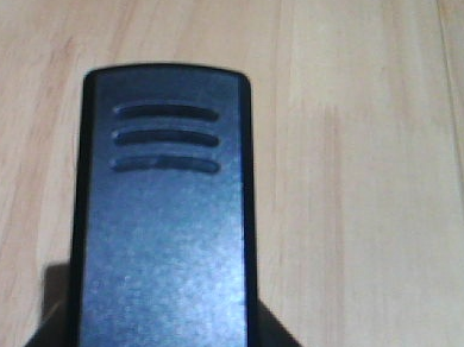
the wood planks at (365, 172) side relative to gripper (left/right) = right
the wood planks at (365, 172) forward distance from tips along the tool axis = 0.11 m
